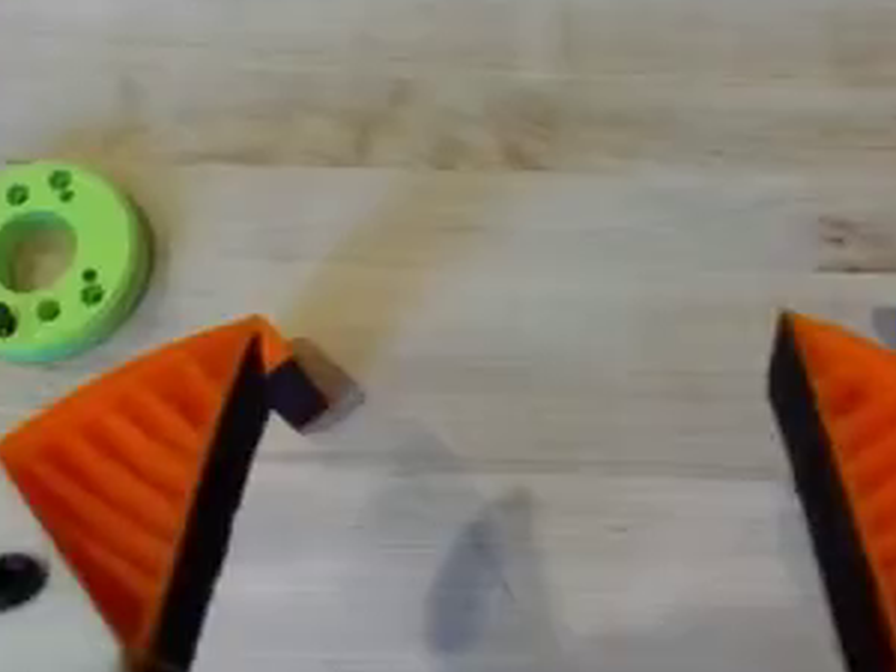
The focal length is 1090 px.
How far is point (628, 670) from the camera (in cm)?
42.7
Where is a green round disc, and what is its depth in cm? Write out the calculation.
Position in the image: (49, 198)
Edges: (43, 162), (43, 359)
Apparent span = 359 - 162 = 197 px
Physical span ~ 9.0 cm
Depth = focal length * physical span / apparent span = 1090 * 9.0 / 197 = 49.8 cm
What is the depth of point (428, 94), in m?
0.51
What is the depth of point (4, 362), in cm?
47.6
